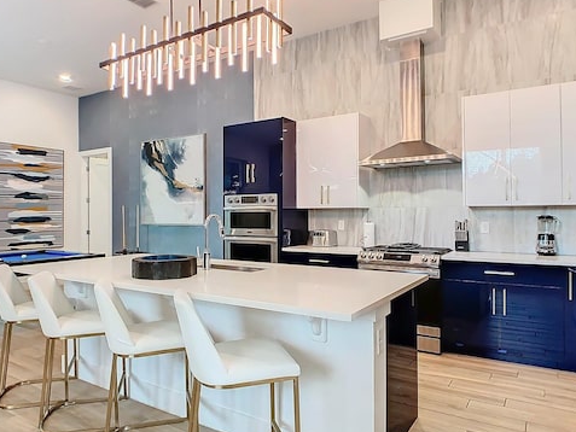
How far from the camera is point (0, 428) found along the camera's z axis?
7.87ft

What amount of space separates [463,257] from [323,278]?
6.14 feet

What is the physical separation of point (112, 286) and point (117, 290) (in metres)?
0.61

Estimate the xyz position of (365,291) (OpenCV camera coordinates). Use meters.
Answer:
(0.36, 0.36, 2.09)

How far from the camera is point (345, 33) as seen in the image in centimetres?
498

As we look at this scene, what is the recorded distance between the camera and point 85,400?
9.15 feet

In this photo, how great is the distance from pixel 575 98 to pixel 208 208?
432 centimetres

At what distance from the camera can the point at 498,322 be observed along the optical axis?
12.3 feet

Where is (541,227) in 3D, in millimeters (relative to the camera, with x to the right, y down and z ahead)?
(2253, 102, 4054)

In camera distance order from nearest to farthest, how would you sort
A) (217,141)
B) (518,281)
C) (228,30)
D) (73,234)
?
(228,30)
(518,281)
(217,141)
(73,234)

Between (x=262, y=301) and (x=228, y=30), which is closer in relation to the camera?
(x=262, y=301)

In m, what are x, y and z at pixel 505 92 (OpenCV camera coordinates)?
(1.90, -1.09, 3.96)

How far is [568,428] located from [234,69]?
17.0ft

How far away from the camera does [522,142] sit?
389 centimetres

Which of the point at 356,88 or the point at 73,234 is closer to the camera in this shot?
the point at 356,88

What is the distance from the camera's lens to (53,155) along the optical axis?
7.13 m

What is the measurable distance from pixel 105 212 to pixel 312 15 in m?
4.95

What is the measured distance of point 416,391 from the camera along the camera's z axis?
104 inches

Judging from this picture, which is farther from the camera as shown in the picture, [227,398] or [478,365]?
[478,365]

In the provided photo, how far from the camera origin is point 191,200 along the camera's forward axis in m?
6.25

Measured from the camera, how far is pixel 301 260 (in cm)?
464

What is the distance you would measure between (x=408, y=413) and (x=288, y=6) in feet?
12.7

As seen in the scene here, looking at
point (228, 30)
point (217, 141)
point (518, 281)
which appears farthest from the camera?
point (217, 141)
